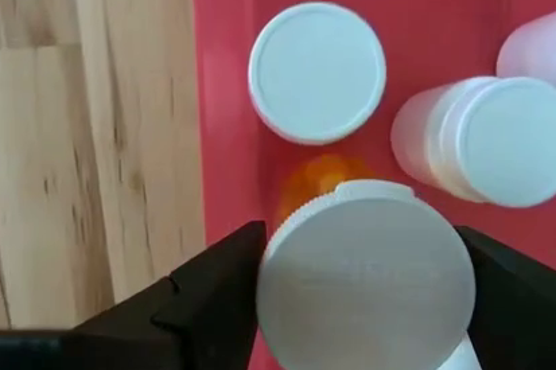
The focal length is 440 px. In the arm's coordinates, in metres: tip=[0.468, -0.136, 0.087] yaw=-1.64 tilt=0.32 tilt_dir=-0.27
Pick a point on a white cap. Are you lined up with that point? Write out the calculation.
White cap: pixel (317, 55)
Going straight down, the gripper lands at: (365, 248)
Error right in the image ≈ -0.011 m
Error up in the image ≈ 0.049 m
Image right, in the arm's axes = (cos(yaw), sin(yaw)) = (cos(-1.64), sin(-1.64)) = (-0.069, -0.998)
Image up, in the arm's axes = (-sin(yaw), cos(yaw)) = (0.998, -0.069)
Move = error right × image right + error up × image up = -0.011 × (-0.069, -0.998) + 0.049 × (0.998, -0.069) = (0.050, 0.008) m
Goal = tip + move = (0.468, -0.136) + (0.050, 0.008) = (0.518, -0.128) m
Length of the move = √(0.050² + 0.008²) = 0.051 m
Lined up (within 0.02 m)? 0.051 ≥ 0.02, so no
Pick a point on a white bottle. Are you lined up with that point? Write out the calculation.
White bottle: pixel (488, 129)
Going straight down, the gripper lands at: (365, 248)
Error right in the image ≈ 0.035 m
Error up in the image ≈ 0.030 m
Image right, in the arm's axes = (cos(yaw), sin(yaw)) = (cos(-1.64), sin(-1.64)) = (-0.069, -0.998)
Image up, in the arm's axes = (-sin(yaw), cos(yaw)) = (0.998, -0.069)
Move = error right × image right + error up × image up = 0.035 × (-0.069, -0.998) + 0.030 × (0.998, -0.069) = (0.028, -0.037) m
Goal = tip + move = (0.468, -0.136) + (0.028, -0.037) = (0.496, -0.173) m
Length of the move = √(0.028² + (-0.037)²) = 0.046 m
Lined up (within 0.02 m)? 0.046 ≥ 0.02, so no
